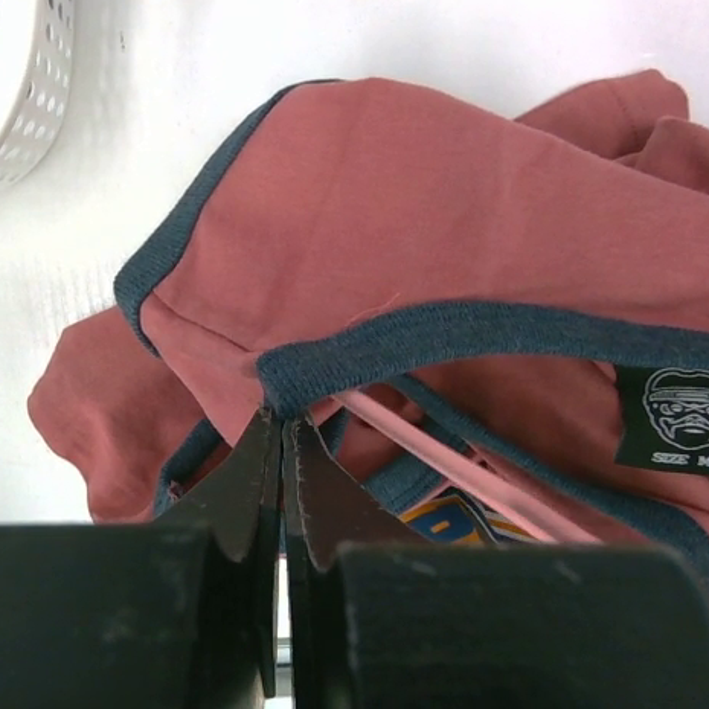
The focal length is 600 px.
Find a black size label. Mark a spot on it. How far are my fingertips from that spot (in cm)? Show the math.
Where the fingertips would meet: pixel (283, 423), depth ≈ 14.9 cm
Black size label: pixel (686, 420), depth ≈ 16.8 cm
Ahead = object depth - fingertip depth = 16.8 - 14.9 = 1.9 cm
Right of the fingertips ≈ 11.5 cm
Down from the fingertips ≈ 0.2 cm
Distance = √(ahead² + right² + down²) = √(1.9² + 11.5² + 0.2²) = 11.7 cm
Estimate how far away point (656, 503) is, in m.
0.18
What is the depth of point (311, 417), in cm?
14.2
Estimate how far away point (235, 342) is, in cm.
15.1
